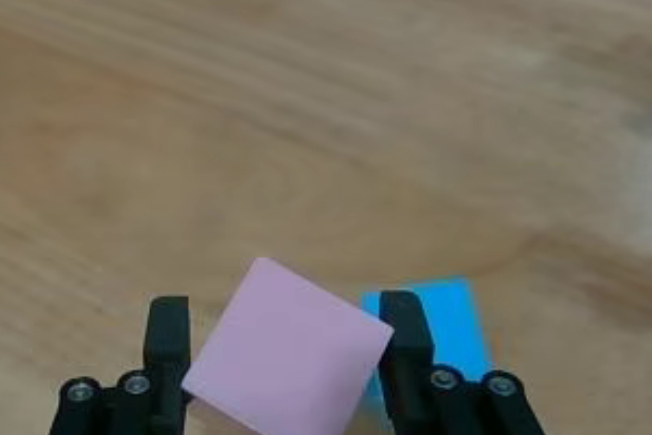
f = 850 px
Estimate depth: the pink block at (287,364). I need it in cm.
About 15.8 cm

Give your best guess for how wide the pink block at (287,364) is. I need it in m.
About 0.029 m

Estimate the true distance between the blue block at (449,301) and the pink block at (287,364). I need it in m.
About 0.091 m

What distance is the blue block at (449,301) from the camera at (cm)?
About 23.4 cm

